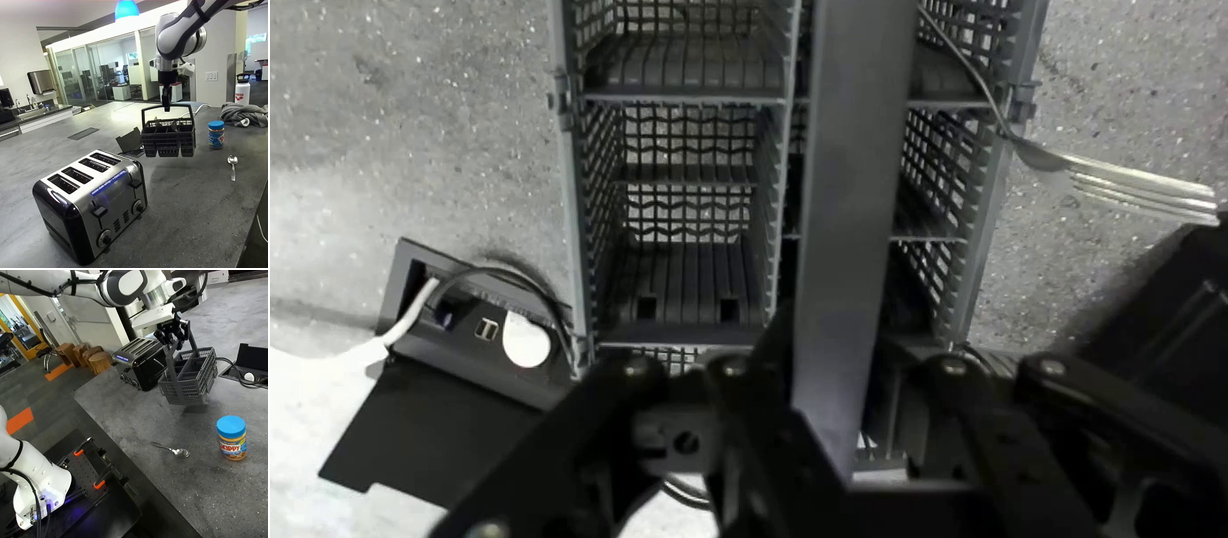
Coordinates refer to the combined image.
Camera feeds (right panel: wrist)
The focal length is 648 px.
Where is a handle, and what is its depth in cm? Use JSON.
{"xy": [851, 168], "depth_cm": 12.7}
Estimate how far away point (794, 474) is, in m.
0.09
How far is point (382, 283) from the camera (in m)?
0.48
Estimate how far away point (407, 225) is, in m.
0.46
